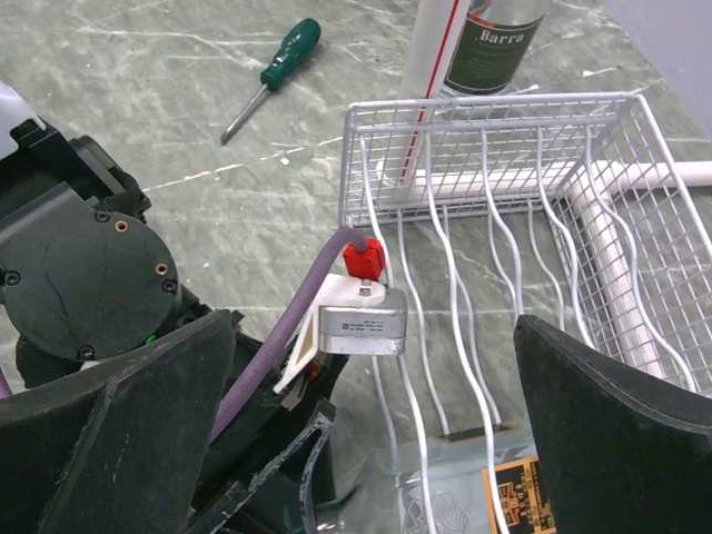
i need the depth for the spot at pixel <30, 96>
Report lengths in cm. Roughly 44.7 cm from the viewpoint.
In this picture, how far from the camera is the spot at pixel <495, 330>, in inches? About 15.5 in from the camera.
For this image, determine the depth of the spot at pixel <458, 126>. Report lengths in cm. That's 31.4 cm.
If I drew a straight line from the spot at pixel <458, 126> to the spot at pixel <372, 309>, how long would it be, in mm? Approximately 155 mm.
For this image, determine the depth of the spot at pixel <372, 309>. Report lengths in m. The camera is 0.226 m from the spot at pixel <372, 309>.
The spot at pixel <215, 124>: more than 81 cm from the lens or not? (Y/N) N
